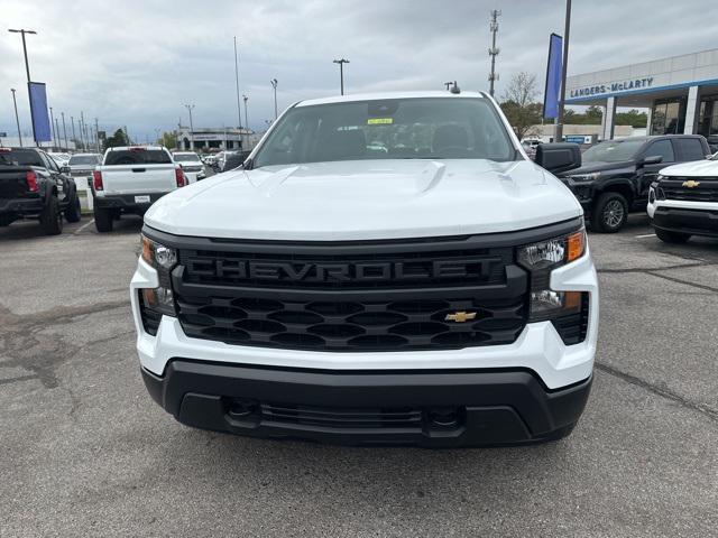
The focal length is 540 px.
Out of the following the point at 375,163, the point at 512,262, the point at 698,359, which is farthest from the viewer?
the point at 698,359

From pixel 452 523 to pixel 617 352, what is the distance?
242 centimetres

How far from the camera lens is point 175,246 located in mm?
2209

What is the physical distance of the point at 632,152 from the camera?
1004 cm

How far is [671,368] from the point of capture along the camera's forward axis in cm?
379

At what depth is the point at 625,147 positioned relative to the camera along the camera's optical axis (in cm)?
1030

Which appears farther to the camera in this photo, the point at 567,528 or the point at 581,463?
the point at 581,463

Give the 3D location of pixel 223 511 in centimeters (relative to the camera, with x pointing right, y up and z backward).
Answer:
(-60, -107, -239)

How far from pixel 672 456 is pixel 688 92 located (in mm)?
35449

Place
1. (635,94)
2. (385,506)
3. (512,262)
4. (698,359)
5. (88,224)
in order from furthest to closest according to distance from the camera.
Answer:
(635,94) > (88,224) > (698,359) > (385,506) > (512,262)

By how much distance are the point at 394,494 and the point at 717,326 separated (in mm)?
3659

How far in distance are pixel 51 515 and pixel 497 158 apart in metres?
2.97

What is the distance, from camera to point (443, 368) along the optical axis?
6.63 feet

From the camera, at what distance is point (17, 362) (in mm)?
4195

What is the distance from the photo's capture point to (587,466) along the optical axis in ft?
8.64

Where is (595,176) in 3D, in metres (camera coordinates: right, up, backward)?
(4.15, 1.62, -9.51)

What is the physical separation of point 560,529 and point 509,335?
34.0 inches

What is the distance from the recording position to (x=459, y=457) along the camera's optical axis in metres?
2.74

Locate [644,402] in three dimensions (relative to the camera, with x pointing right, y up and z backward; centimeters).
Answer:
(172, -81, -327)

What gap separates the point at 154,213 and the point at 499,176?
162 centimetres

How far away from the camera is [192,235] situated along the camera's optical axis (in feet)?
7.17

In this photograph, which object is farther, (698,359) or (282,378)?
(698,359)
